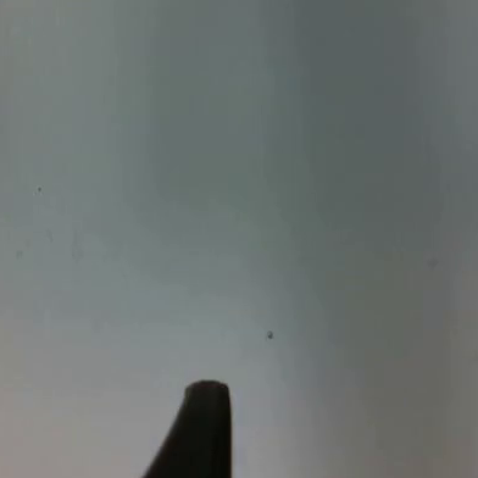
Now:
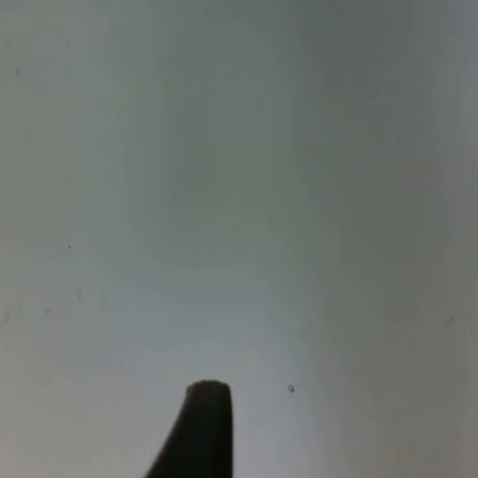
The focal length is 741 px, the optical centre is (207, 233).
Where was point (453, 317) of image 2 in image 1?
[434, 263]
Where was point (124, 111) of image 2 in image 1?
[97, 46]
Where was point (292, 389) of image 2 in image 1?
[270, 335]
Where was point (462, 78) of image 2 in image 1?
[451, 14]
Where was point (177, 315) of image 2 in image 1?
[152, 260]
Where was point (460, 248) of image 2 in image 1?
[444, 191]
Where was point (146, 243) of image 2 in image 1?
[120, 186]
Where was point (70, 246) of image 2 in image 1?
[40, 189]
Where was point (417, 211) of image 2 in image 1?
[401, 153]
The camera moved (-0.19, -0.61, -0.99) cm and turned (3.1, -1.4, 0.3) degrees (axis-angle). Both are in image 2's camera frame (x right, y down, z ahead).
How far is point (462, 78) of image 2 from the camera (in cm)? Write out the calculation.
In image 1: (451, 14)
Lens distortion: small
Without the rotation = (451, 14) rotated by (-3.1, 1.4, -0.3) degrees = (467, 54)
Disparity in y = 54 − 78 = -24 px
Pixels from centre = 54 − 233 = -179 px
Depth = (focal length × move down − pixels from centre × move ahead) / disparity = (741 × (-0.61) − (-179) × (-0.99)) / (-24) = (-452.01 − 177.21) / (-24) = -629.22 / (-24) = 26.2 cm
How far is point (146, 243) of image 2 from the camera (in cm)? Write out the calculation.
In image 1: (120, 186)
Lens distortion: small
Without the rotation = (120, 186) rotated by (-3.1, 1.4, -0.3) degrees = (138, 227)
Disparity in y = 227 − 243 = -16 px
Pixels from centre = 227 − 233 = -6 px
Depth = (focal length × move down − pixels from centre × move ahead) / disparity = (741 × (-0.61) − (-6) × (-0.99)) / (-16) = (-452.01 − 5.94) / (-16) = -457.95 / (-16) = 28.6 cm
